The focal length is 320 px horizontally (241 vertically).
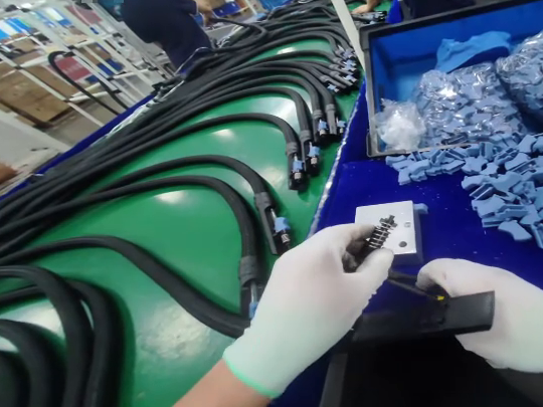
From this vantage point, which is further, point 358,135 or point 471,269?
point 358,135

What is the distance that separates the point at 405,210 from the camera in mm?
416

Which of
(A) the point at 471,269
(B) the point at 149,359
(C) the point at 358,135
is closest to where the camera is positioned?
(A) the point at 471,269

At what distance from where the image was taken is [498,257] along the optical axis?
0.346m

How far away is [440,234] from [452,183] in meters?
0.119

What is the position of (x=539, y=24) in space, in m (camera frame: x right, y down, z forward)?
(0.563, -0.523, 0.498)

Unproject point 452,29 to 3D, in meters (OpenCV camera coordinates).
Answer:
(0.387, -0.526, 0.584)

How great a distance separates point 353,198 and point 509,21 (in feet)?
2.064

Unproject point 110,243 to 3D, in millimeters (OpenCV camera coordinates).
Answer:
(-349, 115, 938)

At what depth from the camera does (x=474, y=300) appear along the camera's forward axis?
213 mm

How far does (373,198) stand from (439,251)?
179mm

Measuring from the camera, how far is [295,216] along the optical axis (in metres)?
0.686

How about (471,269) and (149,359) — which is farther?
(149,359)

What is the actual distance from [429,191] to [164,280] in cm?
55.2

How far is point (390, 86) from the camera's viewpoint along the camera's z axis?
2.420 feet

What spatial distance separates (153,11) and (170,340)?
232.6 cm

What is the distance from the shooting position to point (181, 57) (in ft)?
7.764

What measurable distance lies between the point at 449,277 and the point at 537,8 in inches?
30.63

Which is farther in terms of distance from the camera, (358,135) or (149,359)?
(358,135)

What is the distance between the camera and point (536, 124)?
512mm

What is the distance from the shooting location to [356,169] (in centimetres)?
60.5

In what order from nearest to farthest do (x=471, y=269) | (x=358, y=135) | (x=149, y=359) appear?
1. (x=471, y=269)
2. (x=149, y=359)
3. (x=358, y=135)

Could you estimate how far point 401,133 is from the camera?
0.573 meters
